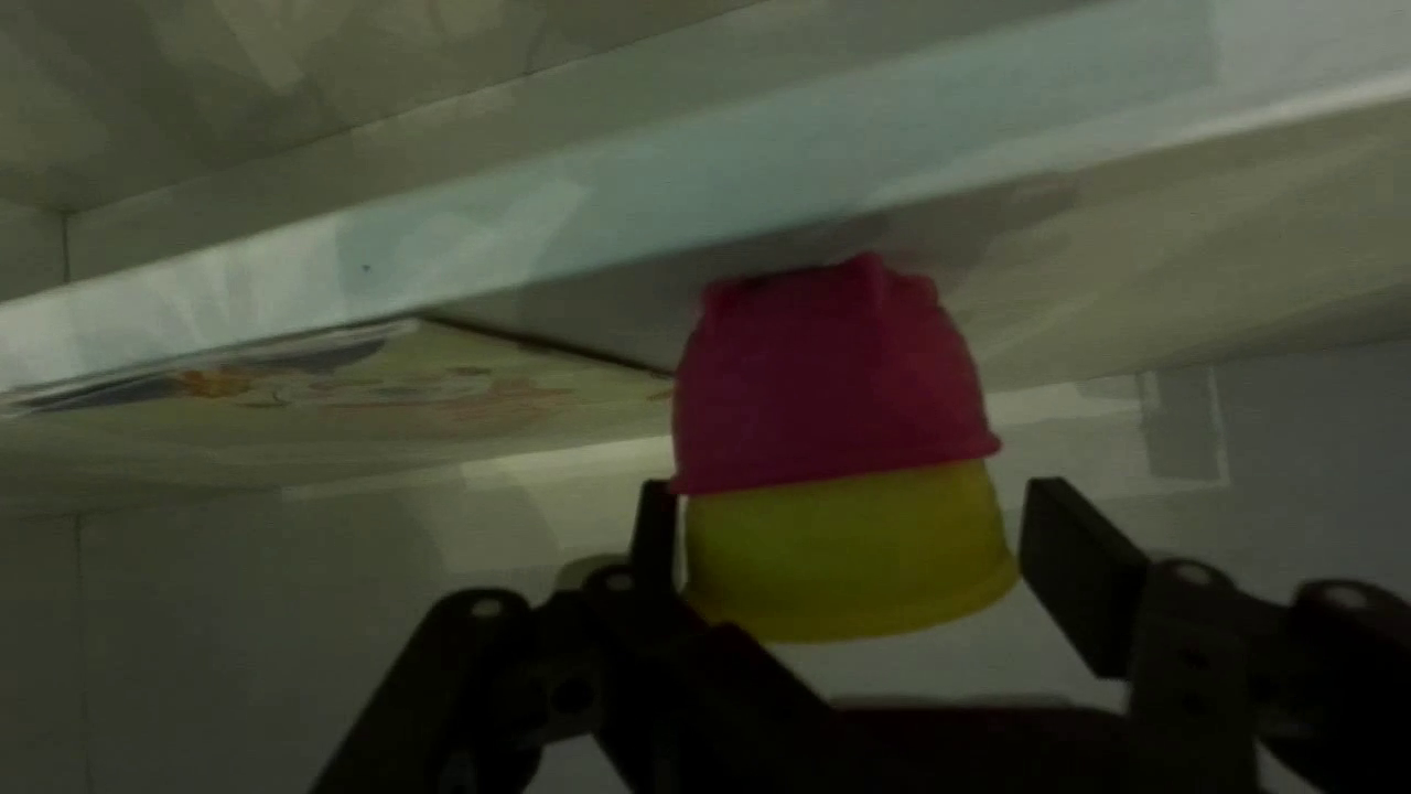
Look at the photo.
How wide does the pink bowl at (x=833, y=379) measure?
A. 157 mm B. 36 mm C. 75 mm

B

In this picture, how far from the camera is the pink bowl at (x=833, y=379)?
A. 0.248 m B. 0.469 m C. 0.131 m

C

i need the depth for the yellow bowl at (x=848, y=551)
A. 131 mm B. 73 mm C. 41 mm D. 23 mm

A

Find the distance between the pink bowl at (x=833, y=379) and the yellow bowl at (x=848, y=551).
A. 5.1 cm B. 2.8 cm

B

